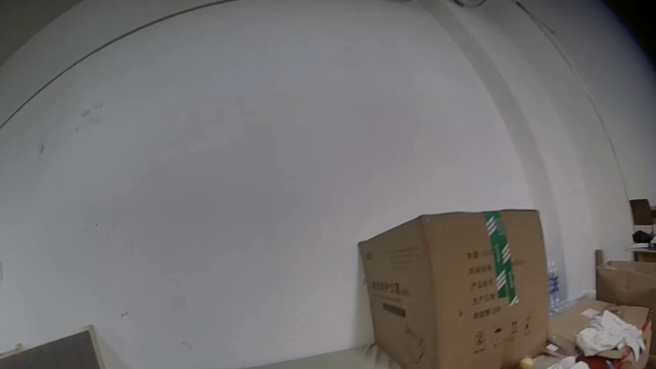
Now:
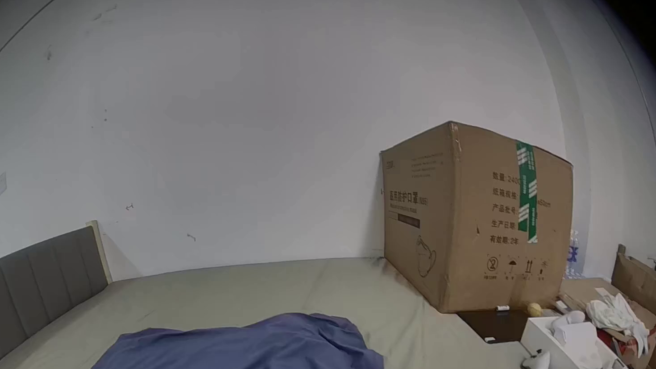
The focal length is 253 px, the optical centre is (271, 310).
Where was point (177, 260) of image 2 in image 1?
[174, 366]
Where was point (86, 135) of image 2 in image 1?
[79, 237]
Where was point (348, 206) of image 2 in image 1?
[335, 301]
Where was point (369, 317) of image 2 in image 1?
out of view
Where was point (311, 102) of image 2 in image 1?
[289, 204]
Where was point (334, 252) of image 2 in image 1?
[327, 347]
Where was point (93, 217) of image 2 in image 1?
[88, 322]
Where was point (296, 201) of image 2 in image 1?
[285, 303]
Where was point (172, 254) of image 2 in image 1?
[169, 361]
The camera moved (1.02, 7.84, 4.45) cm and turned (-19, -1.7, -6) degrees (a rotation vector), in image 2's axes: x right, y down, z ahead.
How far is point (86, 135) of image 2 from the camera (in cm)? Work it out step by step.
In image 1: (79, 237)
Lens distortion: too large to triangulate
Depth ≈ 95.4 cm
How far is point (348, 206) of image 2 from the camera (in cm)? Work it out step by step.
In image 1: (335, 301)
Lens distortion: too large to triangulate
Depth ≈ 104.4 cm
